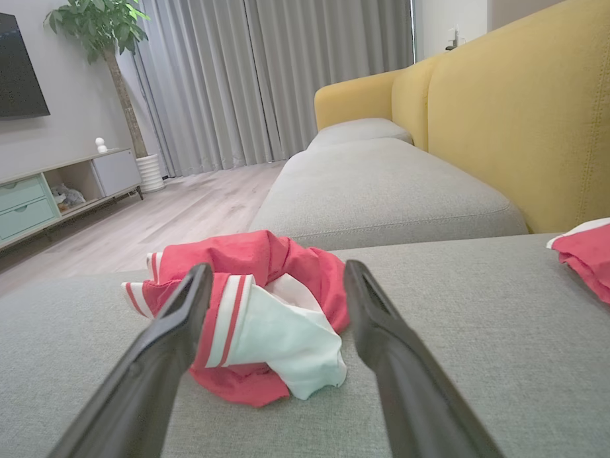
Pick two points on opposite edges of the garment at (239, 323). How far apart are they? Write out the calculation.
Physical size ~ 12.8 cm
Edges: (227, 235), (251, 404)
Apparent size = sqrt((251 - 227)**2 + (404 - 235)**2) = 171 px
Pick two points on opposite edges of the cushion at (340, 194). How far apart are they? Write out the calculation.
Physical size ~ 51.5 cm
Edges: (263, 201), (483, 183)
Apparent size = sqrt((483 - 263)**2 + (201 - 183)**2) = 221 px
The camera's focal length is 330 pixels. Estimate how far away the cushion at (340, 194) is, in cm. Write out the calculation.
Depth = focal length * physical size / apparent size = 330 * 51.5 / 221 = 76.9 cm
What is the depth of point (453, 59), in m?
1.105
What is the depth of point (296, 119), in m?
3.554
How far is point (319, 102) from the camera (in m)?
2.752
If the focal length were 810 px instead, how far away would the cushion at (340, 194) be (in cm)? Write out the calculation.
Depth = focal length * physical size / apparent size = 810 * 51.5 / 221 = 188.8 cm
